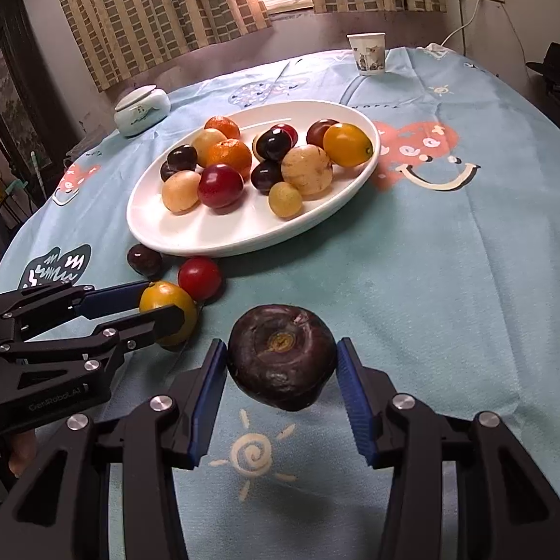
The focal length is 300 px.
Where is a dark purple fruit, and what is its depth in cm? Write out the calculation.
Location: (280, 347)
Edges: (229, 338), (332, 372)
Size in the image = √((332 − 229)² + (372 − 338)²) = 108 px
True size ≈ 4.4 cm
Distance from the camera = focal length × true size ÷ size in the image = 300 × 4.4 ÷ 108 = 12.2 cm
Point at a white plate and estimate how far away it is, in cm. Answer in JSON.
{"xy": [211, 229], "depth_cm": 25.0}
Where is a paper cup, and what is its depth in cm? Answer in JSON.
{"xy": [369, 50], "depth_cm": 40.9}
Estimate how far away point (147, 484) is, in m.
0.05
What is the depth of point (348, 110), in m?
0.28
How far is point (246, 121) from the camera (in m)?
0.35
